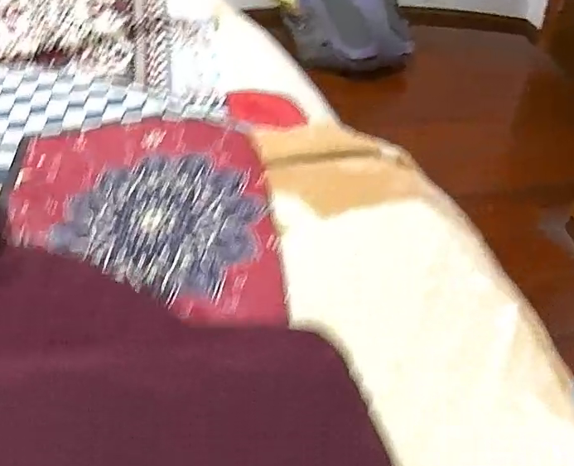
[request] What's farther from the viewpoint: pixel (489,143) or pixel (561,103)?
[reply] That's pixel (561,103).
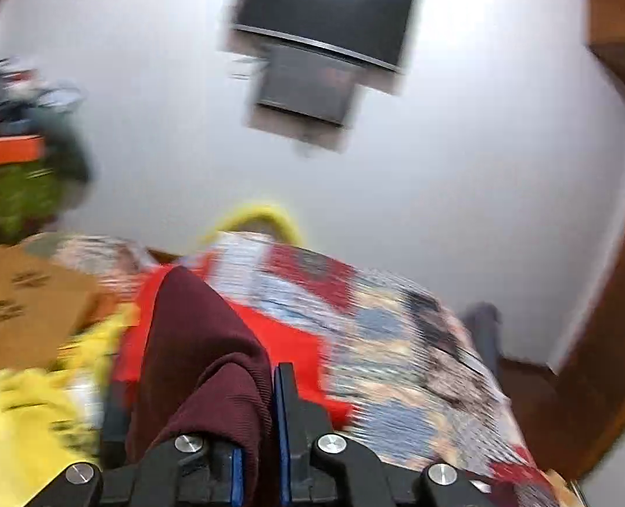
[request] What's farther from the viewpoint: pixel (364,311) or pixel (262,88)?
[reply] That's pixel (262,88).
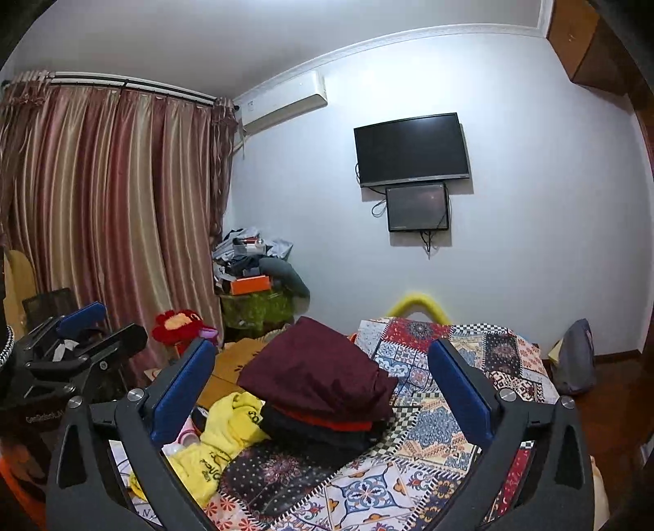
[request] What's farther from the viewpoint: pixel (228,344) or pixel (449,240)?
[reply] That's pixel (449,240).
